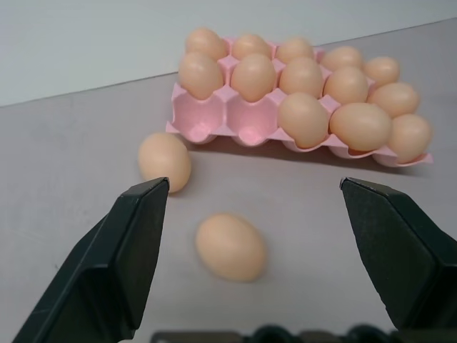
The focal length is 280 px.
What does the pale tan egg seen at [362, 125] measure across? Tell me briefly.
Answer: Somewhere near 4.8 cm.
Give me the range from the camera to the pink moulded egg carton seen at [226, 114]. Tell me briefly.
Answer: Estimated at 24.6 cm.
